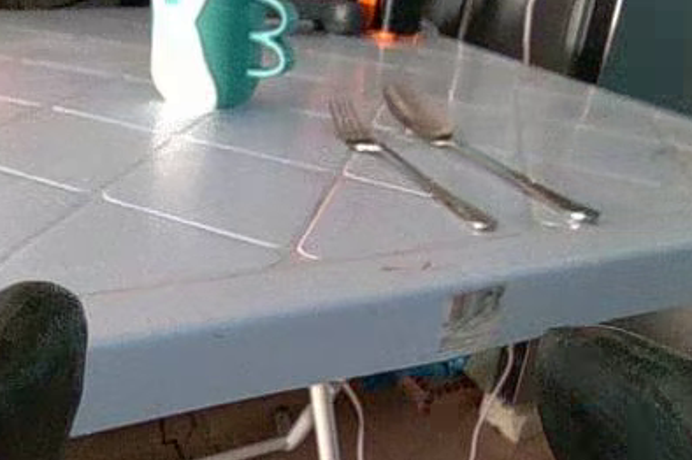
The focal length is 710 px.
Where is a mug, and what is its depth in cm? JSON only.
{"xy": [216, 46], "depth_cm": 48.4}
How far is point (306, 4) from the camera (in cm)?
82.6
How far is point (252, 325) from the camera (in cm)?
28.3
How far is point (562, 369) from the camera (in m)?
0.09
